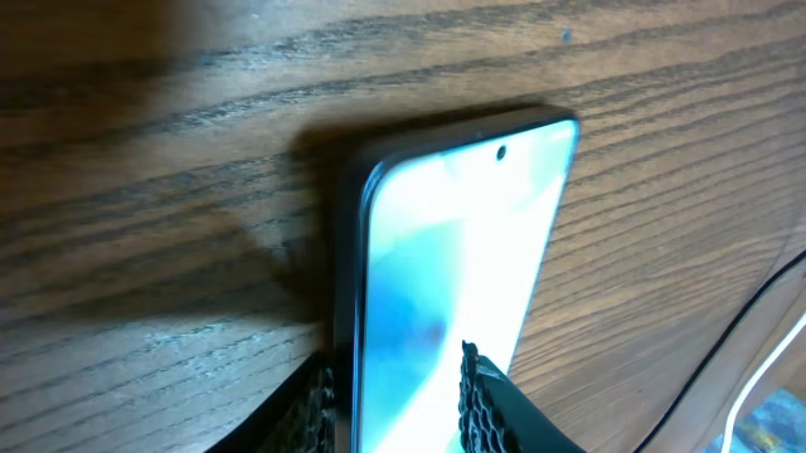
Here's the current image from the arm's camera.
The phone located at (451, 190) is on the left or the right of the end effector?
I'm going with right.

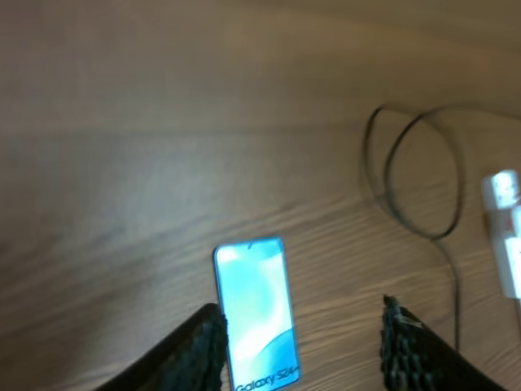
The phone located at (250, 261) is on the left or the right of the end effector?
I'm going with left.

